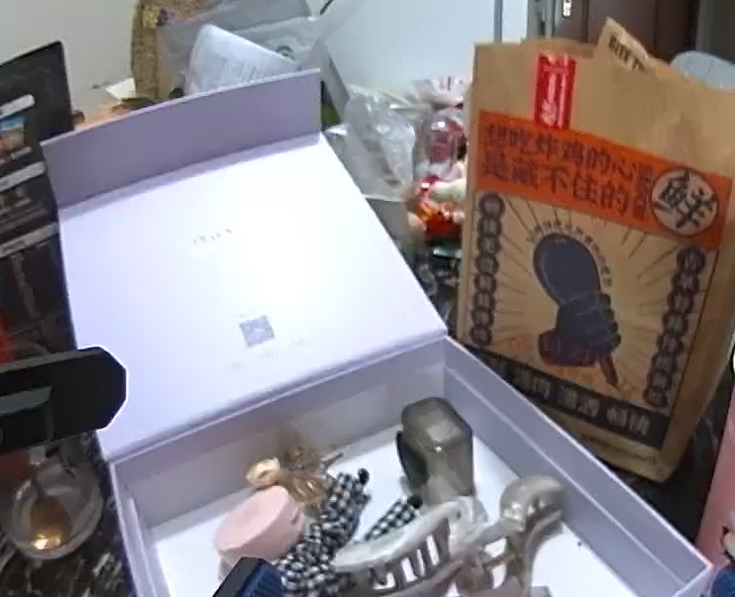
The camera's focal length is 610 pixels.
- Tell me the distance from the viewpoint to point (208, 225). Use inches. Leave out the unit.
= 16.6
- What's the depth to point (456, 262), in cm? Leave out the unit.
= 59.5
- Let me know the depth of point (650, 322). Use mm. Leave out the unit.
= 290
